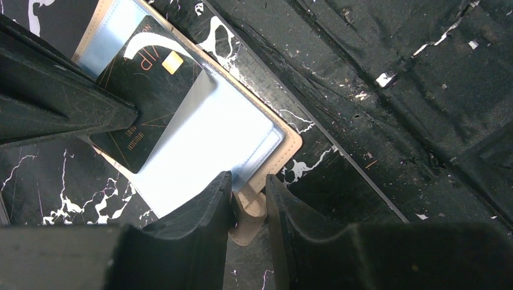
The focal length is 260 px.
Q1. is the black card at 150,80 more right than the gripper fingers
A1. nope

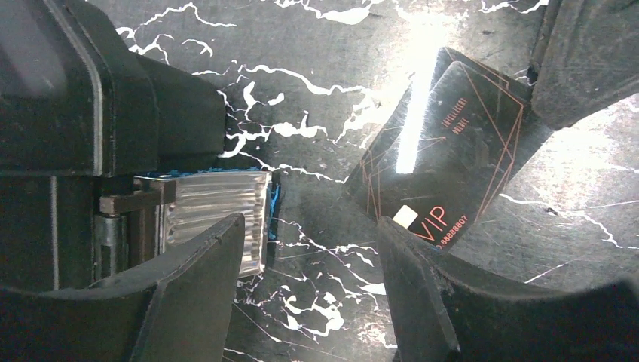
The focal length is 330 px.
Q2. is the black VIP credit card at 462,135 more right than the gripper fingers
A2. yep

